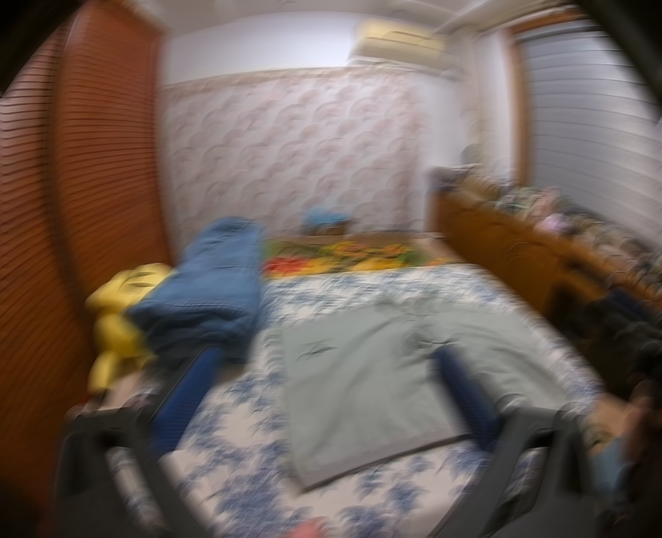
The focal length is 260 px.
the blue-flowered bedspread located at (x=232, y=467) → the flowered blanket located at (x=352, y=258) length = 3.9 ft.
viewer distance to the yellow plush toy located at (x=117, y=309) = 1.6 ft.
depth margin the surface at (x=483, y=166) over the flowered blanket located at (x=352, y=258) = 1.4 ft.
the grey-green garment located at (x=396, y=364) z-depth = 1.0 ft.
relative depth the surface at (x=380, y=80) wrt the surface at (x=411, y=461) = 5.0 ft.
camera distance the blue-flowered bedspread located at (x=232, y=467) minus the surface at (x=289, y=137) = -5.6 ft.
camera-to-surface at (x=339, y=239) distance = 5.2 ft.
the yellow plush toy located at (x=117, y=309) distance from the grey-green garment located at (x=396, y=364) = 2.2 ft.
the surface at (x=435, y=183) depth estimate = 7.0 ft.
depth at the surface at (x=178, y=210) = 6.6 ft.
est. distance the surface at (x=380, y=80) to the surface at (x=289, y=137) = 3.2 ft.
